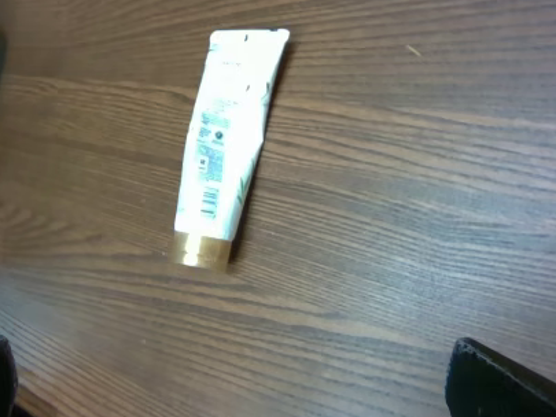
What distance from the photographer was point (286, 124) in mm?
388

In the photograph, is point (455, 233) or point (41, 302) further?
point (41, 302)

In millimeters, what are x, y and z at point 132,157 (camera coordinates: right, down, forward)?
(-151, -54, 448)

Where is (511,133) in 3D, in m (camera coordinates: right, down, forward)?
(0.159, -0.052, 0.322)

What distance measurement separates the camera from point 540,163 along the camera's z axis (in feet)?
1.03

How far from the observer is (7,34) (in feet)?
1.87

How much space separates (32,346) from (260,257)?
11.41 inches

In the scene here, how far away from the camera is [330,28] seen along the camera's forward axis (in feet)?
1.27

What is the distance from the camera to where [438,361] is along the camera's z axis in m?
0.32

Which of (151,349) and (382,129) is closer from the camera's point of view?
(382,129)

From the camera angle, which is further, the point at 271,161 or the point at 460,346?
the point at 271,161

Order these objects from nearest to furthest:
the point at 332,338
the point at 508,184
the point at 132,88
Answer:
the point at 508,184 → the point at 332,338 → the point at 132,88

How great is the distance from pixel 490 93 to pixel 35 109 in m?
0.49

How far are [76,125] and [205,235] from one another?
0.25m

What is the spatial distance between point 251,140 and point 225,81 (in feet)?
0.21

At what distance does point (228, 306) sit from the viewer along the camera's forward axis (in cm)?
38.1

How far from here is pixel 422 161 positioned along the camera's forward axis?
0.34m

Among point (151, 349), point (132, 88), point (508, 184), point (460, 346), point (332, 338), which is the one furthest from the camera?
point (132, 88)

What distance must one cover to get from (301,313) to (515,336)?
144mm

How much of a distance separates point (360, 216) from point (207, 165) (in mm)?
128

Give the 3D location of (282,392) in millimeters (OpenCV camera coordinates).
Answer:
(2, 144, 353)

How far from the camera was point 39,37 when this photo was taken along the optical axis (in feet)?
1.78

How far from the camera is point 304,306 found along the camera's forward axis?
0.36m
